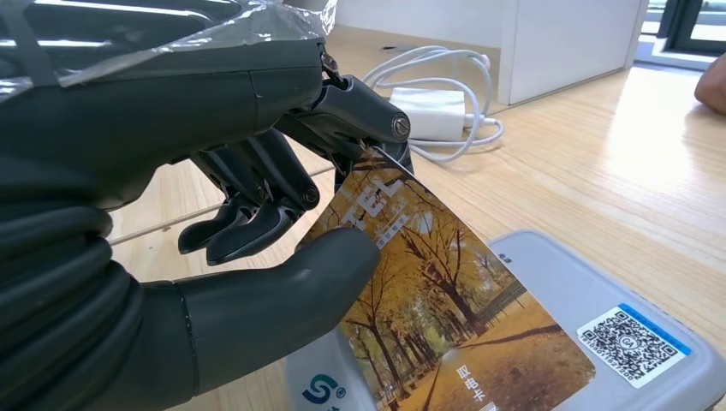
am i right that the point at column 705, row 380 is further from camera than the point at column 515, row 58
Nope

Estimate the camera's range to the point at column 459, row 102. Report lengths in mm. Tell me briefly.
About 277 mm from the camera.

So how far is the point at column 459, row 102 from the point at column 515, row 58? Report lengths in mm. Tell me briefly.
~105 mm

